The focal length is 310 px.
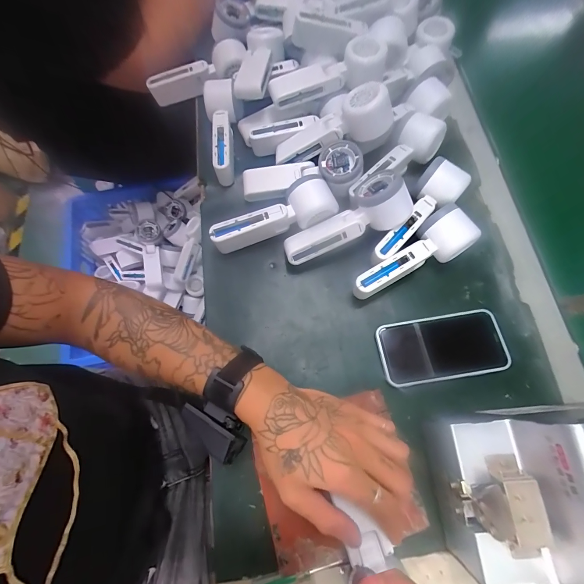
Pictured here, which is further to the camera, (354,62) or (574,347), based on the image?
(354,62)

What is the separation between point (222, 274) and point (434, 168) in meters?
0.302

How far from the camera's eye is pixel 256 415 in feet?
0.939

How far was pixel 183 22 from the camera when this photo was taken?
1.030ft

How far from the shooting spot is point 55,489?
0.260m

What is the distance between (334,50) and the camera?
1.444 feet

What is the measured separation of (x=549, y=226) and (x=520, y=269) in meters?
0.167

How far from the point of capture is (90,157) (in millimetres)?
738

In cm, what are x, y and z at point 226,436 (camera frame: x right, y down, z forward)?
(-6.1, 13.6, 29.5)

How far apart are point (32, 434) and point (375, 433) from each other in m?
0.284

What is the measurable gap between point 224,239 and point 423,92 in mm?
347

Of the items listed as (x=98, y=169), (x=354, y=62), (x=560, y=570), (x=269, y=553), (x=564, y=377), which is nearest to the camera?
(x=560, y=570)

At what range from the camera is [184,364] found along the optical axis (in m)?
0.307

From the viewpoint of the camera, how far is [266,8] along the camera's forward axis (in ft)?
1.501

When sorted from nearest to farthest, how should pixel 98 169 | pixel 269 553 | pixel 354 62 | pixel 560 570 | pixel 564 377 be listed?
pixel 560 570 → pixel 269 553 → pixel 564 377 → pixel 354 62 → pixel 98 169

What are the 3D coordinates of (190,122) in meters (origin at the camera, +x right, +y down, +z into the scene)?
(-0.189, -0.318, 0.588)

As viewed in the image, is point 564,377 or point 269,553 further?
point 564,377

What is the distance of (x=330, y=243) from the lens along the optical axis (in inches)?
15.36

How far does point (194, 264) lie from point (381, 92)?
0.558 meters

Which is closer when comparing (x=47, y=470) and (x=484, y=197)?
(x=47, y=470)

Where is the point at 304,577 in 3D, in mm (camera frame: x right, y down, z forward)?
(12, 281, 309)

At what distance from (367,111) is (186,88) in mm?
291

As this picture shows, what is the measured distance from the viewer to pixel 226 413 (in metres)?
0.307
